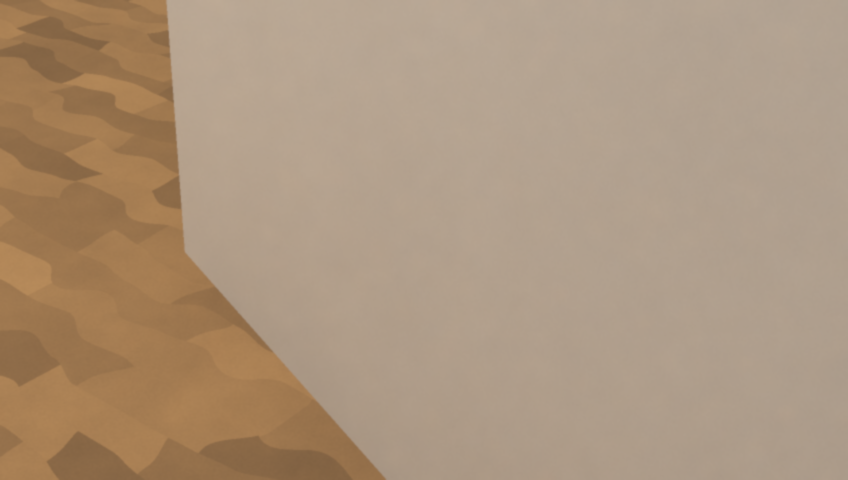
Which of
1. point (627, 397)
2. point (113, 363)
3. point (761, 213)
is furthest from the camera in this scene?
point (113, 363)

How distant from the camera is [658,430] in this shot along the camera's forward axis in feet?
0.80

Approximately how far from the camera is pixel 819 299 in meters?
0.20

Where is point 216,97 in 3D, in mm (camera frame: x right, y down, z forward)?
(-68, -47, 402)

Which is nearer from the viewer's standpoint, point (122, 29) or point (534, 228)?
point (534, 228)

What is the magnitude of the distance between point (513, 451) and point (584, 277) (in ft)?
0.20

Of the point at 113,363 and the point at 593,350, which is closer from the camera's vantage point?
the point at 593,350

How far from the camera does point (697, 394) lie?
23.0 centimetres

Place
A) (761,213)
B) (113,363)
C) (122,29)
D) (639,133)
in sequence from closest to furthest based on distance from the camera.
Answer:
(761,213) < (639,133) < (113,363) < (122,29)

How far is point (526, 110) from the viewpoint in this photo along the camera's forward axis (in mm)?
254

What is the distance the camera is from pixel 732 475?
0.23 meters

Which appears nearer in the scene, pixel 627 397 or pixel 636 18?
pixel 636 18

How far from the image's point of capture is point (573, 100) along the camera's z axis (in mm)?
240

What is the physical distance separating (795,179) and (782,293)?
0.02 m

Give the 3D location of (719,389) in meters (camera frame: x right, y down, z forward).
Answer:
(0.054, 0.027, 0.224)

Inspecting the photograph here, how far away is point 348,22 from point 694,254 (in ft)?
0.42

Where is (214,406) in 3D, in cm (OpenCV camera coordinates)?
(-6.7, 5.3, 38.8)

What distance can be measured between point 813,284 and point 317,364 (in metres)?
0.21

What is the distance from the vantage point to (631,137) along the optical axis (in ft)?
0.75

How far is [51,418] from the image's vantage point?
0.38 meters

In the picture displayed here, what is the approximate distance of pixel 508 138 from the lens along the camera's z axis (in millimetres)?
263

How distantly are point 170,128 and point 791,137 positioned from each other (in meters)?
0.41

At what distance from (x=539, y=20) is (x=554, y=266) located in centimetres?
5.2
